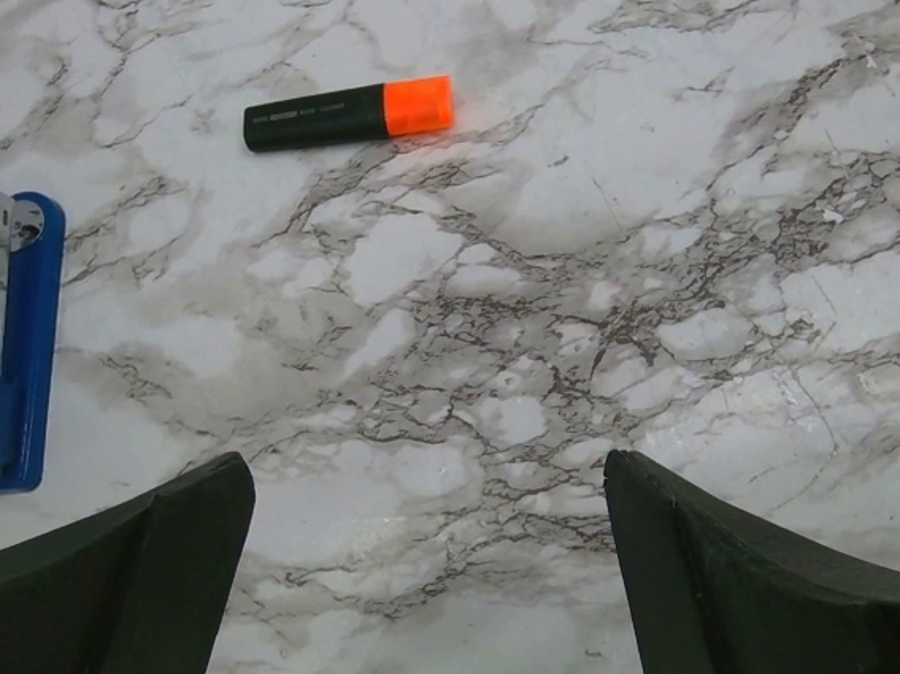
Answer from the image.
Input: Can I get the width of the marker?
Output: About 2.4 cm
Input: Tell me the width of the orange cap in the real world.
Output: About 3.3 cm
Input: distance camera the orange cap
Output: About 29.8 cm
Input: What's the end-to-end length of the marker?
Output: About 10.5 cm
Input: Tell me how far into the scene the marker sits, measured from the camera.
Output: About 29.9 cm
